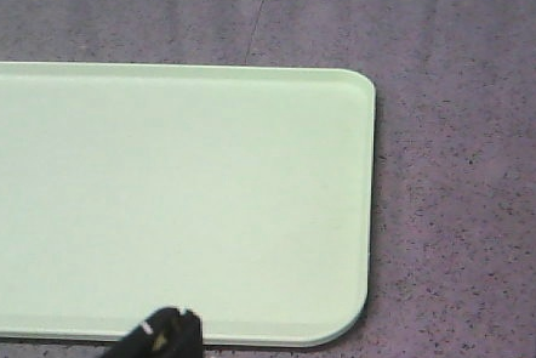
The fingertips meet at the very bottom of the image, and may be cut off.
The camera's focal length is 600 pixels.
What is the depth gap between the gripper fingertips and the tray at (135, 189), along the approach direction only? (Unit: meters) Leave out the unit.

0.278

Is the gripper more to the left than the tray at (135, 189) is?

nope

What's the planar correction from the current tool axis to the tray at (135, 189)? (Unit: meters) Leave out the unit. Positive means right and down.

-0.153, 0.077

